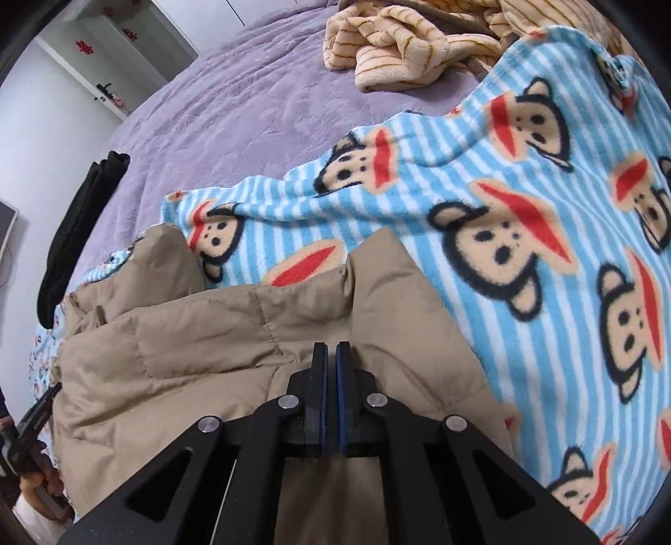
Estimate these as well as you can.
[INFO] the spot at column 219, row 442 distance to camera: 0.060 m
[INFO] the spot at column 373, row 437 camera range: 0.065 m
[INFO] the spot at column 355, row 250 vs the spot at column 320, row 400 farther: the spot at column 355, row 250
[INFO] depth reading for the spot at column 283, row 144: 0.244 m
